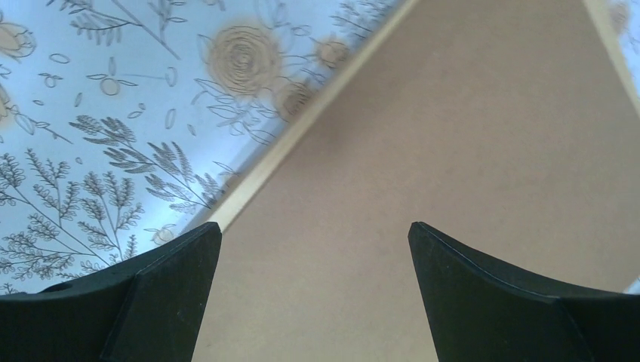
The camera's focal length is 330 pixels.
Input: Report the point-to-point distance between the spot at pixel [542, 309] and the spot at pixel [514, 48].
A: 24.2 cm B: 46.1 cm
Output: A
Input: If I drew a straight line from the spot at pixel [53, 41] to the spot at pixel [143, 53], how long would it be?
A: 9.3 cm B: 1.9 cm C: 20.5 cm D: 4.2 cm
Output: D
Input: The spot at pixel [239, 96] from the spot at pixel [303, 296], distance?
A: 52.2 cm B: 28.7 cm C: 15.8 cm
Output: C
